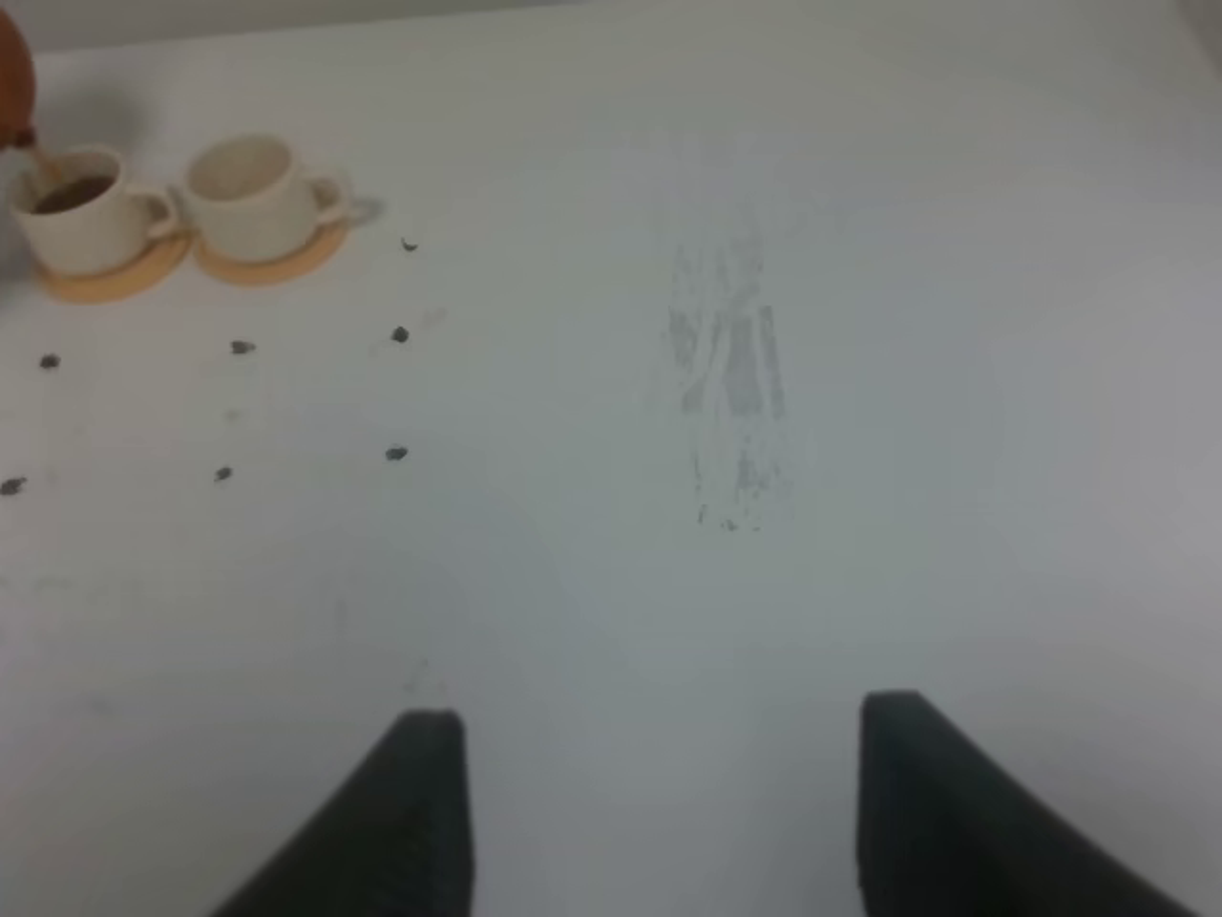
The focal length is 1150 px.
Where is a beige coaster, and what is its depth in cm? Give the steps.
Pixel: (155, 266)
Opposite edges: (46, 289), (180, 261)
Size in pixels = sqrt((180 - 46)^2 + (289 - 261)^2) = 137 px
Real size ≈ 6.3 cm
Distance = focal length * real size / size in pixels = 1150 * 6.3 / 137 = 52.9 cm
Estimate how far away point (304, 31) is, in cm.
70.5
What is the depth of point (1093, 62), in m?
0.612
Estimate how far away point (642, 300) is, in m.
0.521
